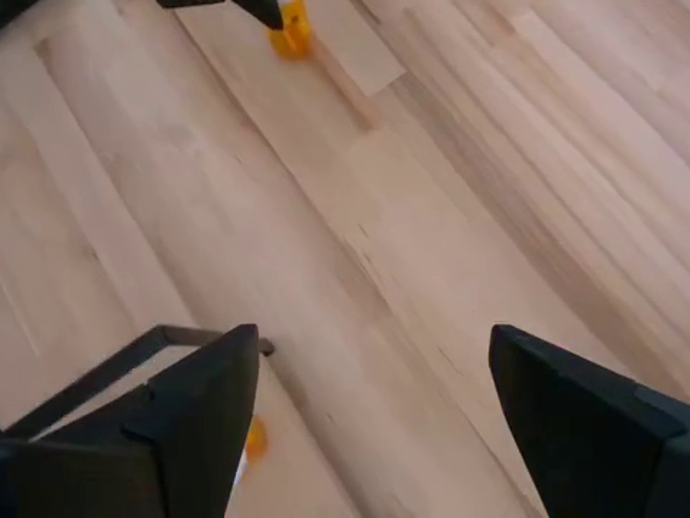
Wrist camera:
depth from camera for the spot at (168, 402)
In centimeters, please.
about 6.7cm
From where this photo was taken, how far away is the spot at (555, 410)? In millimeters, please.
about 81mm
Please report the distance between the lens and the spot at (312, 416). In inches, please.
about 14.3in
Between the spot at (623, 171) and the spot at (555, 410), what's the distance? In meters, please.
about 0.361m
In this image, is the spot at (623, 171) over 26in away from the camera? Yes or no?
no
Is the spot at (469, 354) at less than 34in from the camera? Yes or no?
yes
